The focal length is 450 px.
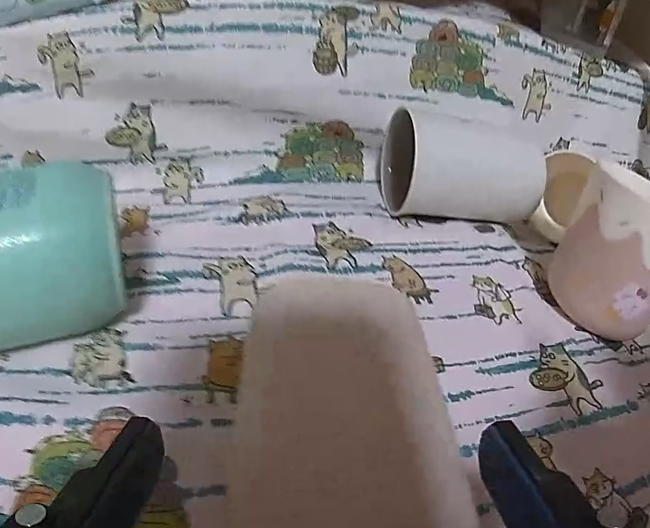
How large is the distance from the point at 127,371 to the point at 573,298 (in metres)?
0.26

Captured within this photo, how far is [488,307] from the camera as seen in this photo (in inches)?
10.26

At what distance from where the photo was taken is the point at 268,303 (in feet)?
0.49

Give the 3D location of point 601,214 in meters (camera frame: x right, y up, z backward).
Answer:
(0.159, 0.031, -0.222)

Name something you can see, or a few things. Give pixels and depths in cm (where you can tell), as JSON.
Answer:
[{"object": "tan cup", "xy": [346, 442]}, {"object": "mint green cup", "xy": [25, 252], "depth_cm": 15.7}, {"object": "white cup", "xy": [459, 176], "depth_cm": 29.7}]

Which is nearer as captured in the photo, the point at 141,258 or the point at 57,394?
the point at 57,394

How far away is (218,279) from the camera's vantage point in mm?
256

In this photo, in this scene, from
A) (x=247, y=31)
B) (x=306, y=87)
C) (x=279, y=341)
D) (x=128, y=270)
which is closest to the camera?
(x=279, y=341)

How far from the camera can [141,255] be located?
0.27m

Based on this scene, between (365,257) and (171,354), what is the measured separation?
13.8cm

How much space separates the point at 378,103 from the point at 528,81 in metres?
0.15

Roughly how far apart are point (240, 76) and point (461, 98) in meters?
0.18

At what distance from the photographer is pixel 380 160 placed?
0.38m

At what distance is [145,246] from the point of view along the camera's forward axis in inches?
10.75

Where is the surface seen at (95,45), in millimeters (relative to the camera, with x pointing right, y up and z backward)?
(-158, 156, -258)

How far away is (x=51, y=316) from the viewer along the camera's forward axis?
0.18 meters

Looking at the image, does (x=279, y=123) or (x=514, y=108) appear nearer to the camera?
(x=279, y=123)

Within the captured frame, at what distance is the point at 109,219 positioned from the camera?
0.588ft
